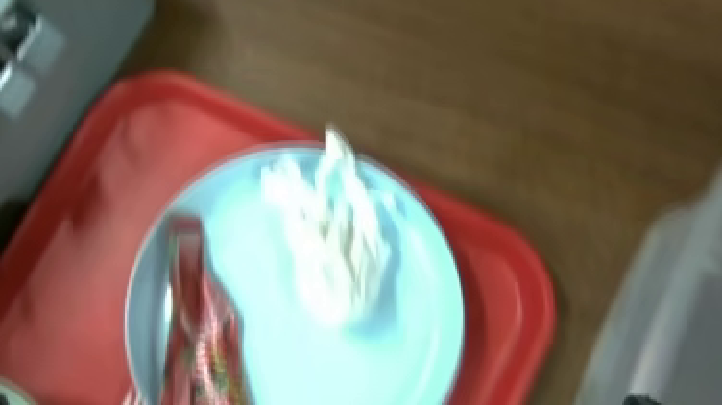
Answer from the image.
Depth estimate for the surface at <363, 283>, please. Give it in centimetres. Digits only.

35.0

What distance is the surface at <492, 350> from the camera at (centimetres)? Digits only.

34.4

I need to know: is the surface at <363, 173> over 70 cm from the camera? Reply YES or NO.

NO

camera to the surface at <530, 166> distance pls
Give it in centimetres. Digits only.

37.1

